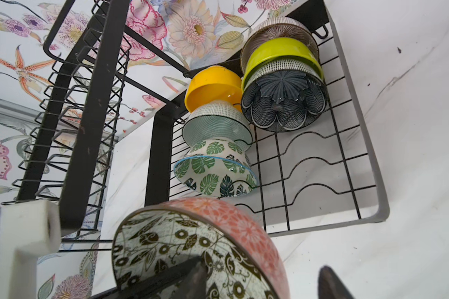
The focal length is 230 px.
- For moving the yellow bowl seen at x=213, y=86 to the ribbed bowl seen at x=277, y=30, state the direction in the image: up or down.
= up
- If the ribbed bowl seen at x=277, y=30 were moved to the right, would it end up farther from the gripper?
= Yes.
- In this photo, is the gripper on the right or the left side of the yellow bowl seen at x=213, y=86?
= right
